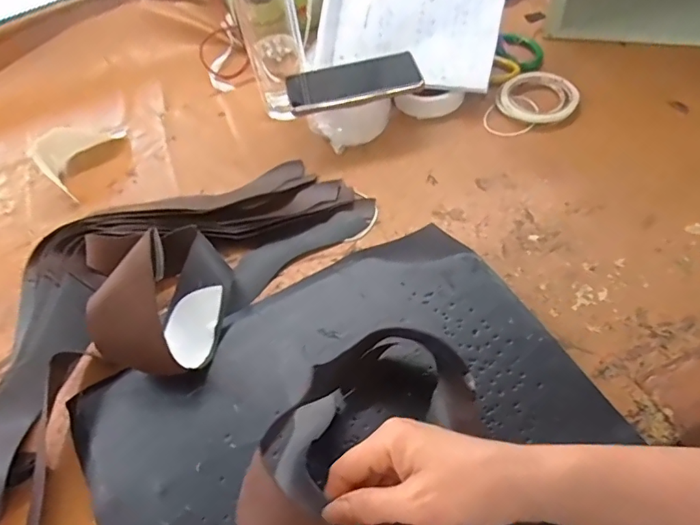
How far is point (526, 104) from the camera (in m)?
0.632
